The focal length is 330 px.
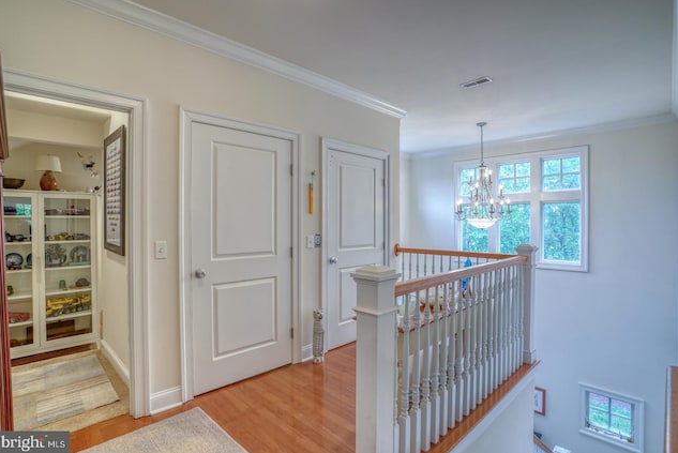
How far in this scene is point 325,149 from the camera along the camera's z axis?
10.3ft

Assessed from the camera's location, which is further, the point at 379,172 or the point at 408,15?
the point at 379,172

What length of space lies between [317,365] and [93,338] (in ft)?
8.77

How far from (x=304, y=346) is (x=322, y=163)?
1.68 meters

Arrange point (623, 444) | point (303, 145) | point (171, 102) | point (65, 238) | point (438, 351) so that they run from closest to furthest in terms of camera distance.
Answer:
point (438, 351) < point (171, 102) < point (303, 145) < point (65, 238) < point (623, 444)

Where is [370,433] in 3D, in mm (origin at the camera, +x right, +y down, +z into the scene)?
(140, 934, 1504)

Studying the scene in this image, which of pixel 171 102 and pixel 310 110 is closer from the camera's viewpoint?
pixel 171 102

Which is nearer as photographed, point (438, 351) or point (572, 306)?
point (438, 351)

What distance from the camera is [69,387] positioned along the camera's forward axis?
2576 millimetres

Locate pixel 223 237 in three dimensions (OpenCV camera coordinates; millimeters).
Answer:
(-867, 80, 2491)

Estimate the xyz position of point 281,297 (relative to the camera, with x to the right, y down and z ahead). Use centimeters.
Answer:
(-49, 60, 284)

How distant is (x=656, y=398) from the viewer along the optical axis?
4.15m

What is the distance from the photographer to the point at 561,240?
193 inches

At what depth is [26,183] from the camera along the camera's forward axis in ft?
11.6

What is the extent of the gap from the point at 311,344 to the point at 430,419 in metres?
1.44

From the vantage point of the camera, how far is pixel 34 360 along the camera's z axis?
3.20 m

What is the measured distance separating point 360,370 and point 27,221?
3877 millimetres

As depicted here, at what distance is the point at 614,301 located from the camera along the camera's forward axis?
14.4 ft

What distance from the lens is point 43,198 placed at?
3.46 meters

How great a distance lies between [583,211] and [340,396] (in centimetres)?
434

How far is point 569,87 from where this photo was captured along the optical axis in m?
3.27

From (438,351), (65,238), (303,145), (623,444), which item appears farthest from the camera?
(623,444)

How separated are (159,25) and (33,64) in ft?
2.39
